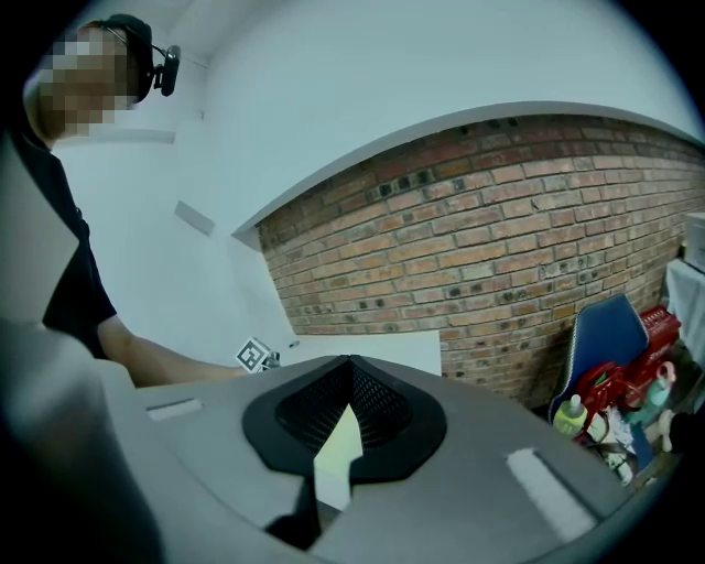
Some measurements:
[INFO] depth reading for point [409, 326]: 25.6 in
[INFO] estimated depth of point [398, 349]: 22.9 in
[INFO] range point [268, 154] to point [462, 147]: 26.7 in
[INFO] depth at point [462, 147]: 15.5 in
[INFO] farther object (point [462, 191] | point [389, 128]): point [462, 191]
[INFO] sensor-to-point [340, 235] distance: 25.8 in
